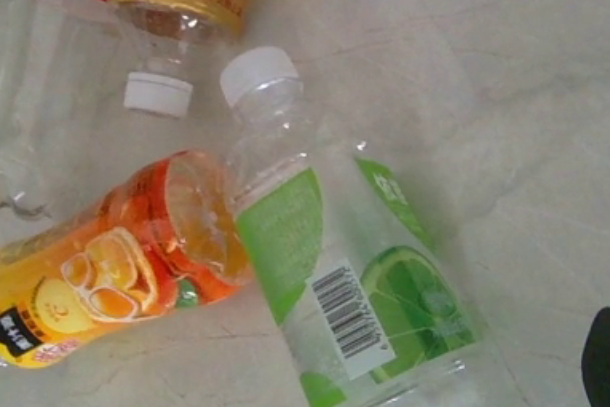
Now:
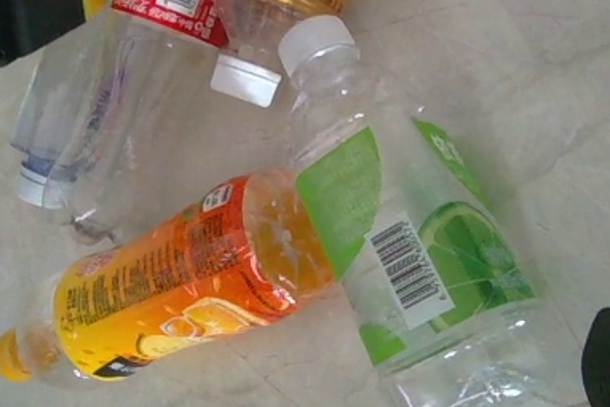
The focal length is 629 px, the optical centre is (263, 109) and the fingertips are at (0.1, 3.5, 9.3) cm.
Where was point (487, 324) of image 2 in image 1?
[429, 371]
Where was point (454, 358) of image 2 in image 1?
[395, 404]
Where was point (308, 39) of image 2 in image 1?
[251, 71]
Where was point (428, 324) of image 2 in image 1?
[369, 375]
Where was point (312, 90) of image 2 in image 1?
[253, 124]
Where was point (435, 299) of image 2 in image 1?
[376, 348]
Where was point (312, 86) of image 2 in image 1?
[254, 120]
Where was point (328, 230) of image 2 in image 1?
[267, 274]
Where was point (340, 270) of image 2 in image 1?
[280, 315]
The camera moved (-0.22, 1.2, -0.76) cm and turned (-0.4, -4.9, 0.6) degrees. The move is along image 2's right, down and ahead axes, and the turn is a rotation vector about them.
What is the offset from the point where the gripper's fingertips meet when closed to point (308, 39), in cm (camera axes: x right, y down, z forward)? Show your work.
In image 1: (251, 71)
Lens distortion: small
Corrected for the turn = (251, 71) rotated by (0.4, 4.9, -0.6) degrees = (304, 66)
Disparity in y = 66 - 39 = 27 px
Pixels from centre = 66 - 109 = -43 px
Depth = (focal length * move down - pixels from centre * move ahead) / disparity = (629 * 1.2 - (-43) * (-0.76)) / 27 = (754.8 - 32.68) / 27 = 722.12 / 27 = 26.7 cm
Right of the camera = (x - centre x) * depth / focal length = (308 - 263) * 26.7 / 629 = 1.9 cm
Down from the camera = (y - centre y) * depth / focal length = (39 - 109) * 26.7 / 629 = -3.0 cm
From the fingertips = (right, down, depth) - fingertips = (1.9, -3.0, 26.7) - (0.1, 3.5, 9.3) = (1.8, -6.5, 17.4) cm
Between the fingers? no
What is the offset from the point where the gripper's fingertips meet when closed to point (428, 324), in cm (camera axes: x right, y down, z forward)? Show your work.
In image 1: (369, 375)
Lens distortion: small
Corrected for the turn = (369, 375) rotated by (0.4, 4.9, -0.6) degrees = (428, 373)
Disparity in y = 373 - 324 = 49 px
Pixels from centre = 373 - 109 = 264 px
Depth = (focal length * move down - pixels from centre * move ahead) / disparity = (629 * 1.2 - 264 * (-0.76)) / 49 = (754.8 - (-200.64)) / 49 = 955.44 / 49 = 19.5 cm
Right of the camera = (x - centre x) * depth / focal length = (428 - 263) * 19.5 / 629 = 5.1 cm
Down from the camera = (y - centre y) * depth / focal length = (324 - 109) * 19.5 / 629 = 6.7 cm
From the fingertips = (right, down, depth) - fingertips = (5.1, 6.7, 19.5) - (0.1, 3.5, 9.3) = (5.0, 3.2, 10.2) cm
Between the fingers? no
